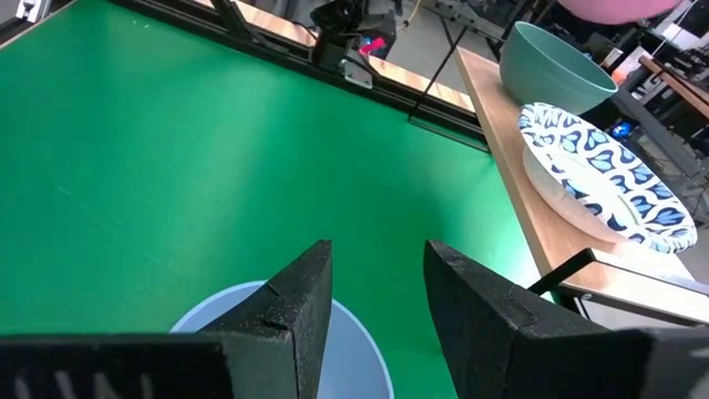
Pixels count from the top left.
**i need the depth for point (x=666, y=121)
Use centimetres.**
291.6 cm

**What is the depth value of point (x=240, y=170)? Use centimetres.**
41.1 cm

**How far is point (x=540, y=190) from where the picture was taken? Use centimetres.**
31.5 cm

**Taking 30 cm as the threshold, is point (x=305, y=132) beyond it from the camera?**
yes

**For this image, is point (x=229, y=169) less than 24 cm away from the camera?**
no

